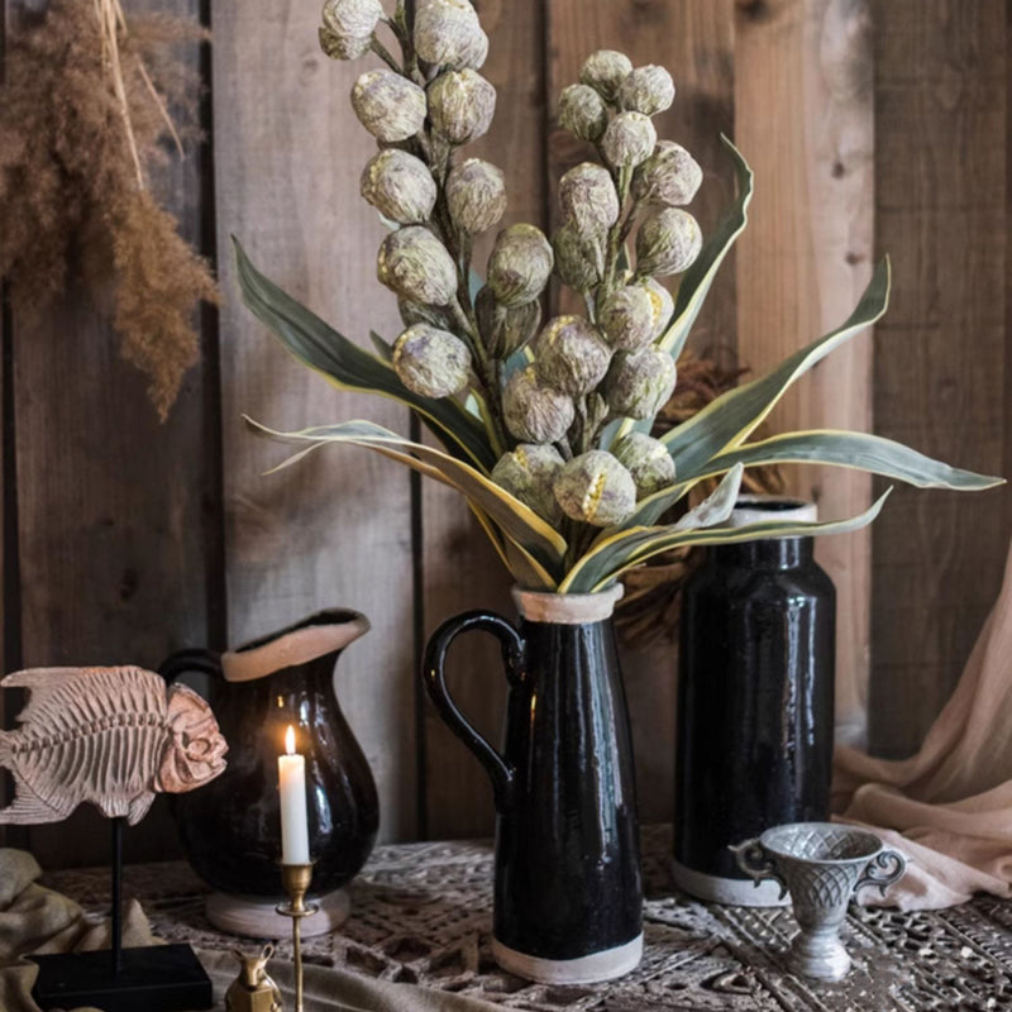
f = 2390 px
<question>what is distance between the white taper candle at pixel (292, 803) and the long curved leaf at pixel (714, 538)
Report lengths in m.</question>
<answer>0.40 m</answer>
<question>Which is further into the scene, the white taper candle or the black jar vase at pixel (753, 701)?</question>
<answer>The black jar vase</answer>
<question>Compute the depth difference, the spot at pixel (677, 38) minus the spot at pixel (364, 0). Report lengths in m.</question>
<answer>0.39 m</answer>
<question>How distant is the spot at pixel (531, 730) from the black jar vase at pixel (753, 701), in m?</question>
<answer>0.23 m</answer>
